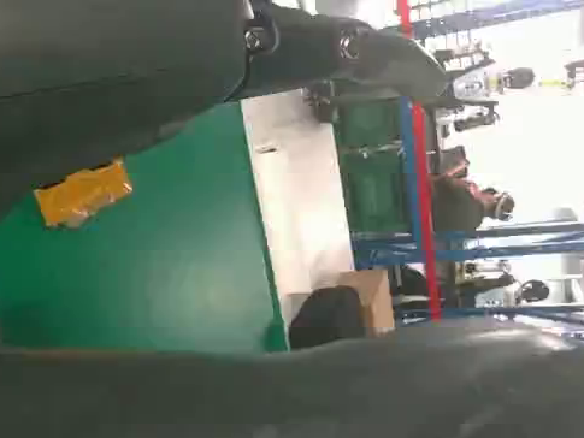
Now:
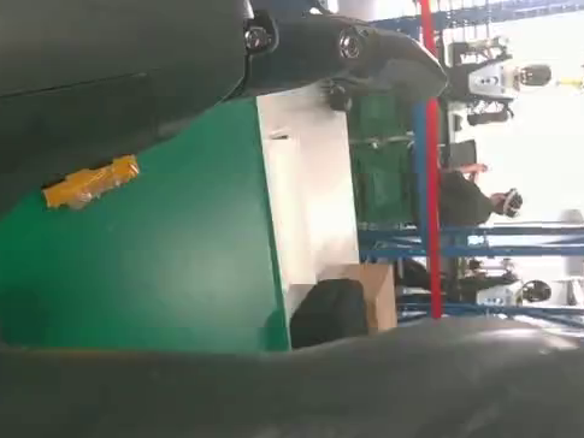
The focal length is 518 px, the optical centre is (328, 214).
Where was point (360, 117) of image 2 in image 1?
[347, 128]
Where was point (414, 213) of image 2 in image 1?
[407, 219]
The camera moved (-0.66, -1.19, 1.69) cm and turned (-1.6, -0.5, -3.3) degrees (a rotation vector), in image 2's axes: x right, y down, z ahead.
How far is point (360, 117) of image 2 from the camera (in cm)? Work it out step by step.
Same point in image 1: (347, 128)
Lens distortion: small
Corrected for the turn = (347, 128) rotated by (1.6, 0.5, 3.3) degrees = (357, 114)
Shift in x = 357 - 360 = -3 px, too small to triangulate
Depth by eye ≈ 201.6 cm
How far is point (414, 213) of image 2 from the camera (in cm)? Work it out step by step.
Same point in image 1: (407, 219)
Lens distortion: small
Corrected for the turn = (407, 219) rotated by (1.6, 0.5, 3.3) degrees = (412, 209)
Shift in y = 209 - 213 = -4 px, too small to triangulate
Depth by eye ≈ 218.3 cm
